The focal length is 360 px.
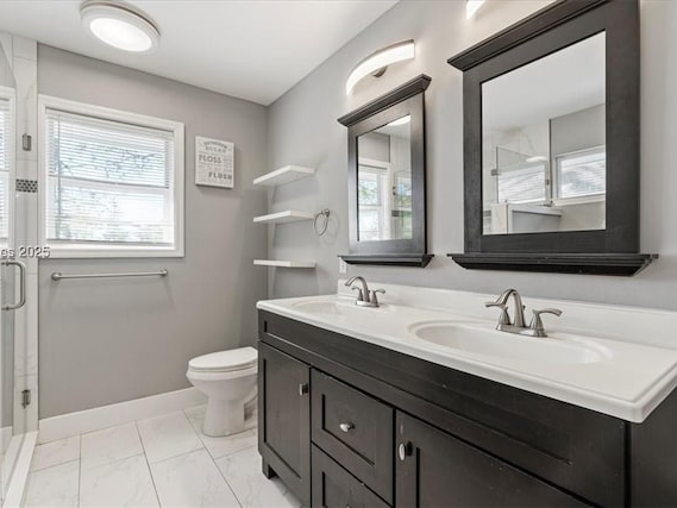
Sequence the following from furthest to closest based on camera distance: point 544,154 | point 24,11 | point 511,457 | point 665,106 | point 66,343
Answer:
point 66,343 > point 24,11 > point 544,154 > point 665,106 > point 511,457

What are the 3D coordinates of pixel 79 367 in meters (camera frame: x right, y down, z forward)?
(-1.70, 0.74, 2.37)

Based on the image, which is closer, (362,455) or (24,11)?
(362,455)

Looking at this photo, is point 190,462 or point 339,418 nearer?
point 339,418

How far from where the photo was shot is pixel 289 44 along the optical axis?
7.41 ft

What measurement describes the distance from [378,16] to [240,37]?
83 centimetres

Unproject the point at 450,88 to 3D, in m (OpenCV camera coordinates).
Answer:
(0.50, -0.74, 1.63)

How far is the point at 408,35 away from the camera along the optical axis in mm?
1827

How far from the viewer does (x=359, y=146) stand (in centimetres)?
212

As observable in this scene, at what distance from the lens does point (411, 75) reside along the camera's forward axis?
1.82 meters

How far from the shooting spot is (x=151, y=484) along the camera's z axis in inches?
71.9

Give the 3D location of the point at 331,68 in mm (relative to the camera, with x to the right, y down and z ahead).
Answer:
(-48, -1226, 2395)

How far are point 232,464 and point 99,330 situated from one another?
1.29 m

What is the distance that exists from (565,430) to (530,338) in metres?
0.47

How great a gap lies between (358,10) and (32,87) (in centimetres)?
202

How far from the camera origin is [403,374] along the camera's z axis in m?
1.10

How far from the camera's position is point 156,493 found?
1.76 metres

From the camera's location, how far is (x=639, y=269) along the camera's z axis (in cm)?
106

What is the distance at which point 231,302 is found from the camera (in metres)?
2.95

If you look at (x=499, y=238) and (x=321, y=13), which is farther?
(x=321, y=13)

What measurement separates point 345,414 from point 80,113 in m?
2.52

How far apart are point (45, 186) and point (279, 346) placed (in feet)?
6.05

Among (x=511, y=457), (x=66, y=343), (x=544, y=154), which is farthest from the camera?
(x=66, y=343)
